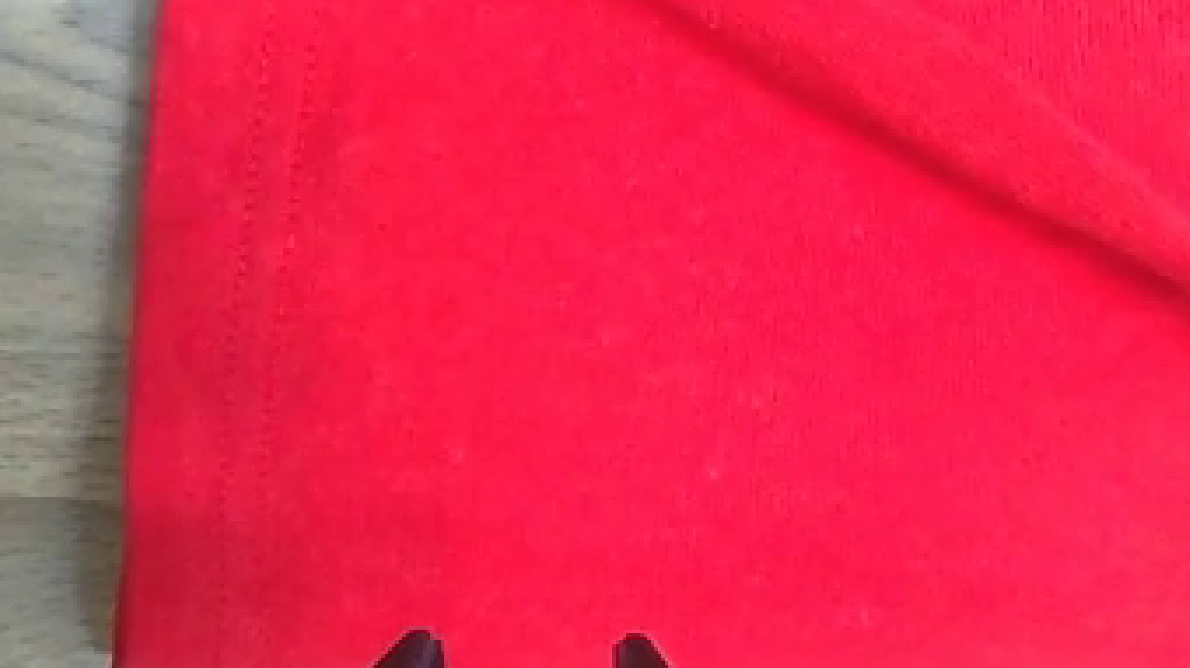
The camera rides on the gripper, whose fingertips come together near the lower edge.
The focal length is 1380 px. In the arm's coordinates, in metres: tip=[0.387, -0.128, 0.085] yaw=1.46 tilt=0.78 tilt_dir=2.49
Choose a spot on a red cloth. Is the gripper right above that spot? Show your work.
Red cloth: pixel (855, 155)
Going straight down, the gripper lands at: (335, 526)
Offset right in the picture ≈ 0.094 m
Offset up in the picture ≈ 0.055 m
Picture right, in the arm's axes = (cos(yaw), sin(yaw)) = (cos(1.46), sin(1.46)) = (0.111, 0.994)
Picture up, in the arm's axes = (-sin(yaw), cos(yaw)) = (-0.994, 0.111)
Move = offset right × picture right + offset up × picture up = 0.094 × (0.111, 0.994) + 0.055 × (-0.994, 0.111) = (-0.044, 0.100) m
Goal = tip + move = (0.387, -0.128) + (-0.044, 0.100) = (0.343, -0.028) m
Length of the move = √((-0.044)² + 0.100²) = 0.109 m
Lined up (within 0.02 m)? 0.109 ≥ 0.02, so no
